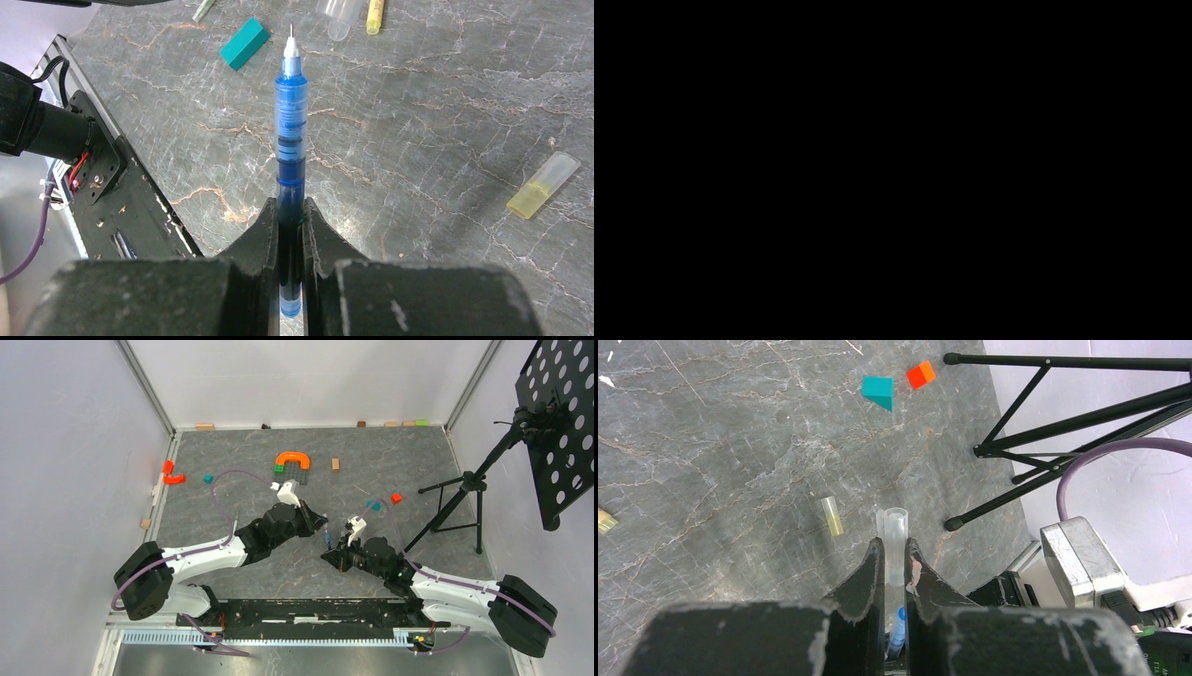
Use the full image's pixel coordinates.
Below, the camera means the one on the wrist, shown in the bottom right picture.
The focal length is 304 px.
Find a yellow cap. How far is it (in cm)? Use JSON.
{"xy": [832, 516], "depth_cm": 29.2}
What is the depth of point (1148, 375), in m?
0.476
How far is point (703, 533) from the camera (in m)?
0.223
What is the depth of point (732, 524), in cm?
23.8
